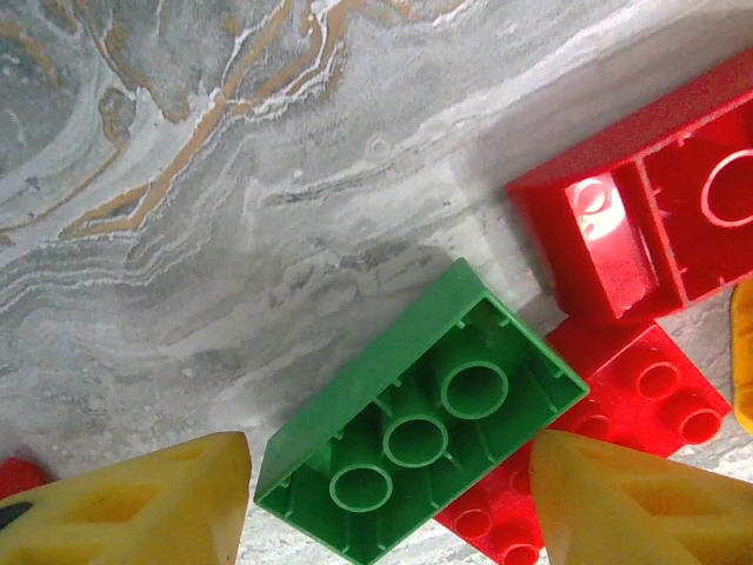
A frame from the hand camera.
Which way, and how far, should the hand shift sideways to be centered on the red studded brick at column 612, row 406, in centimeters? 4.9 cm right
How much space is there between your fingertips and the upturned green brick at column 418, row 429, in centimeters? approximately 0.9 cm
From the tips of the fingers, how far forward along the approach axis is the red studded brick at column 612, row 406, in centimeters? approximately 1.2 cm
